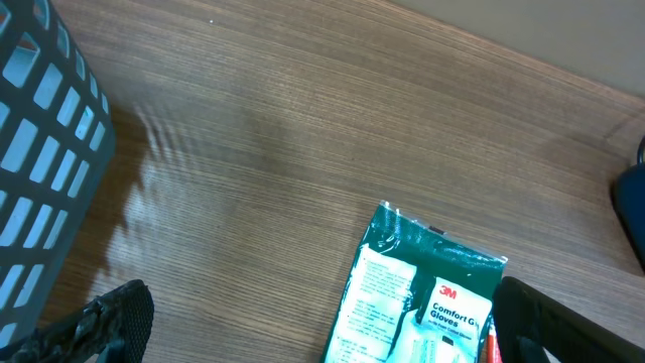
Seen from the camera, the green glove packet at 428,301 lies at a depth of 28.6 centimeters.
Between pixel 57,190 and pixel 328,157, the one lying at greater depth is pixel 328,157.
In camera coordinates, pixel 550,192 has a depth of 35.7 centimeters.
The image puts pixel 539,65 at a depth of 40.5 centimeters.
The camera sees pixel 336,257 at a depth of 29.9 centimeters.
